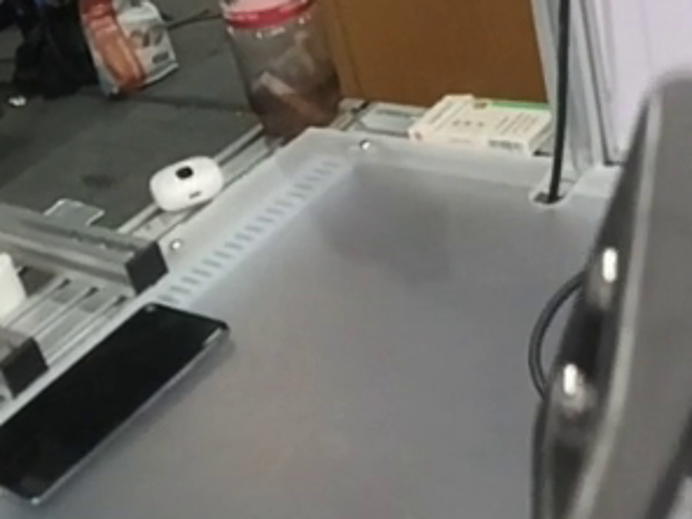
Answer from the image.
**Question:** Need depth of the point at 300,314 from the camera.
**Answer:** 71.9 centimeters

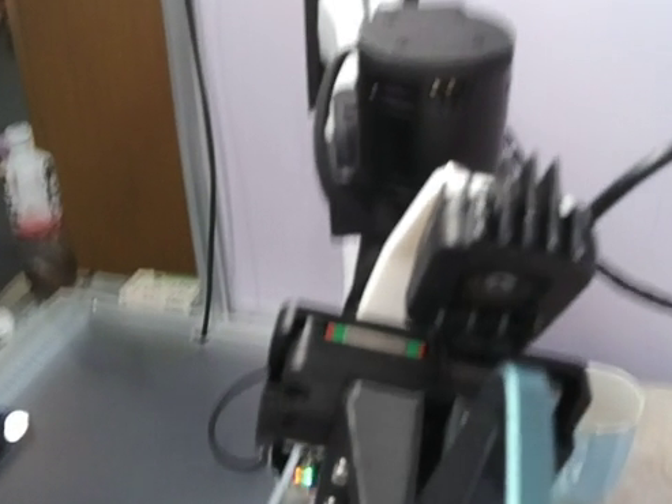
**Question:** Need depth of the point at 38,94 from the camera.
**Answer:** 151.3 centimeters

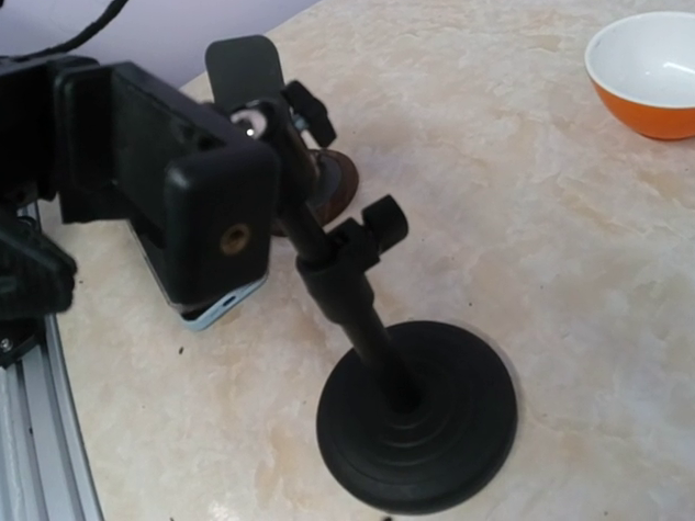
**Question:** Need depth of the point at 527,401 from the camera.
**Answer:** 29.0 centimeters

